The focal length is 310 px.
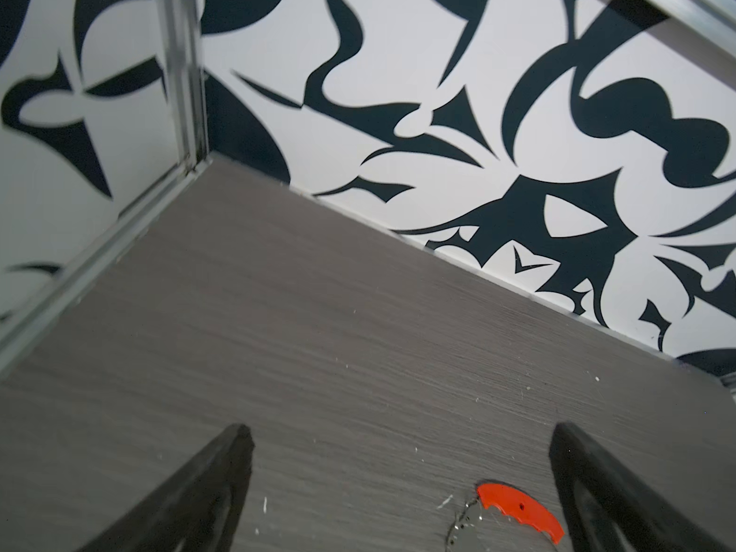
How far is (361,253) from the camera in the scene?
0.49 metres

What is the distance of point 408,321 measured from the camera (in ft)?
1.50

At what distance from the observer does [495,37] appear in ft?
1.11

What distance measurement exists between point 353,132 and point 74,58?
0.961 feet

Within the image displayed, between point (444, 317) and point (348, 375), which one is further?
point (444, 317)

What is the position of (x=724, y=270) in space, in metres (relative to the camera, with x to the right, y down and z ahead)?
(0.600, -0.008, 0.474)

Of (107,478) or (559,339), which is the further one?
(559,339)

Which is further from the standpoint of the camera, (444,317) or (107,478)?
(444,317)

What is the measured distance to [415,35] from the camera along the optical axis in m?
0.35

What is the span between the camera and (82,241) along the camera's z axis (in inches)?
15.79

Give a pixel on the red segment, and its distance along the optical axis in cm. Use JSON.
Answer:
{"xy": [519, 510], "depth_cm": 36.3}

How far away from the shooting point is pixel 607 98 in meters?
0.35

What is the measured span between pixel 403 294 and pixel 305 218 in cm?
18.7

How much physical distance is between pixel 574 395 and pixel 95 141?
72.1cm

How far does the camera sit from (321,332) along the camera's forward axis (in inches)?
15.92

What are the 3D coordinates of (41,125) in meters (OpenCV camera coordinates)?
(-0.308, -0.134, 0.324)

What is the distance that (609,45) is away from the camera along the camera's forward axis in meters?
0.32

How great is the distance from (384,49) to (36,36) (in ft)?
1.05
